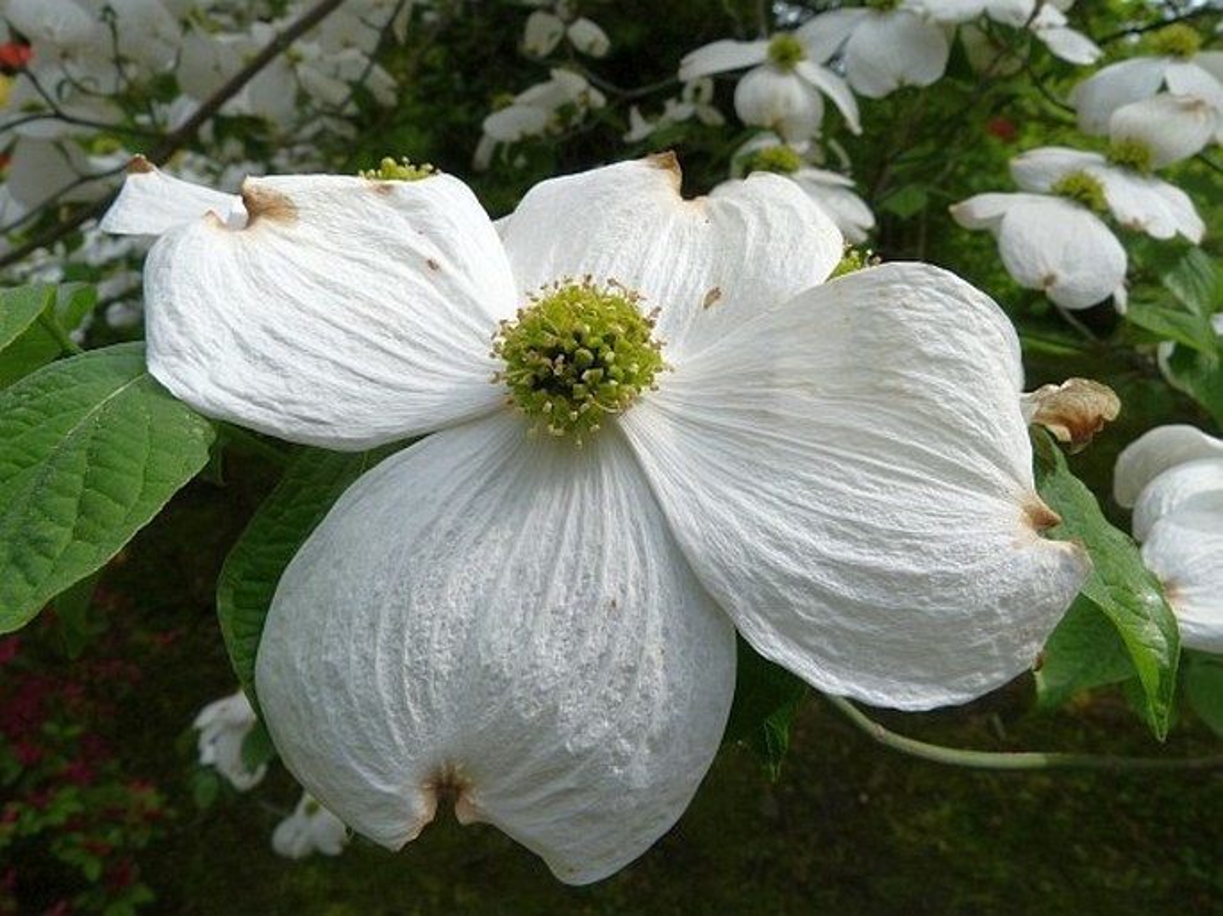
point-to-point distance the dark green leaf near x=1116, y=581–the white petal-like bract near x=500, y=649 = 0.057 m
camera-to-pixel x=395, y=513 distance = 0.147 m
the cornus florida flower near x=607, y=534 z-depth = 0.147 m
the white petal-like bract near x=500, y=649 depth (from camera) = 0.140 m
depth reading for the dark green leaf near x=1116, y=581 = 0.157 m
pixel x=790, y=245 camera depth = 0.160 m
depth at pixel x=763, y=568 = 0.142 m
